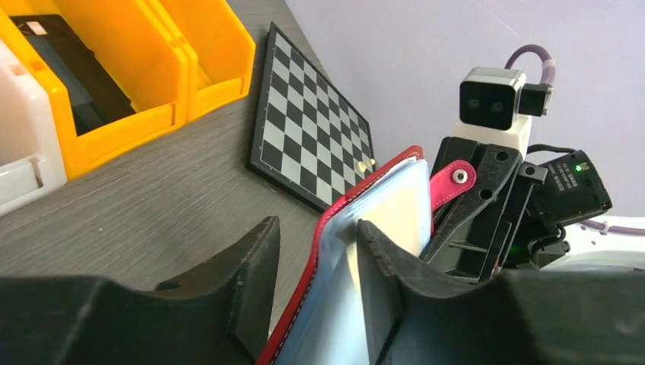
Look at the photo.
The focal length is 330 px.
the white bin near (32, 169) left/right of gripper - Left.
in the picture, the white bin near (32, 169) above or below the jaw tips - Above.
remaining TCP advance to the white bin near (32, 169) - 1.9 in.
